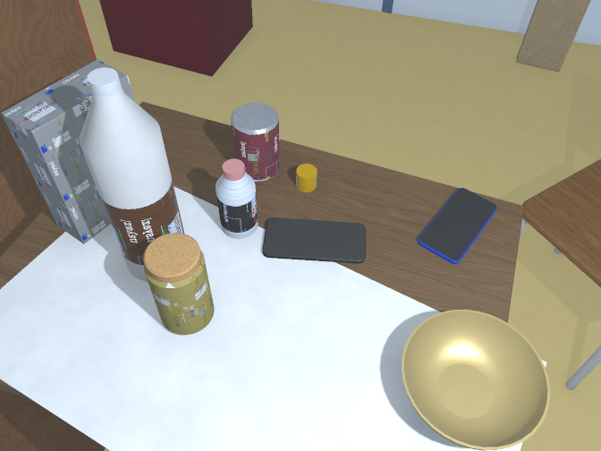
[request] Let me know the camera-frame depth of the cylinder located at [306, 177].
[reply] 88.0 cm.
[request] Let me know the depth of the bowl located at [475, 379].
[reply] 69.4 cm.
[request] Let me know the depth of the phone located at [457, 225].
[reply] 85.3 cm.
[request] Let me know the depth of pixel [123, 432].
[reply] 65.5 cm.
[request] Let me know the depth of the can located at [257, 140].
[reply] 84.3 cm.
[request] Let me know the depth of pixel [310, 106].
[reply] 250.1 cm.
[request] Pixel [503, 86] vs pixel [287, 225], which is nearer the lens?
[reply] Pixel [287, 225].
